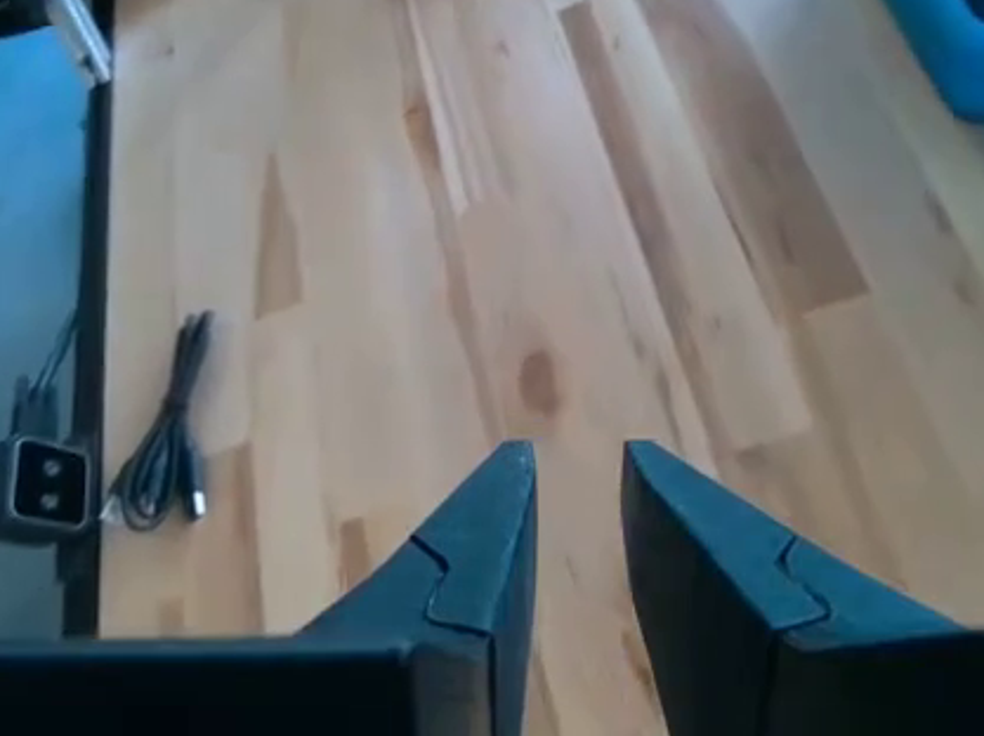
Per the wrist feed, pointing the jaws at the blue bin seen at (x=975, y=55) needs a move up.
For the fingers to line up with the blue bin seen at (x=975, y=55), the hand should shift 17.8 cm right.
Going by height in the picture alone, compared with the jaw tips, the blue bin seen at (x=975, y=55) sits higher.
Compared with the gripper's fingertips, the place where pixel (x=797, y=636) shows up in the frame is lower.
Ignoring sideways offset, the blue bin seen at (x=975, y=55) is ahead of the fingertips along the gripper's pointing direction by 23.6 cm.
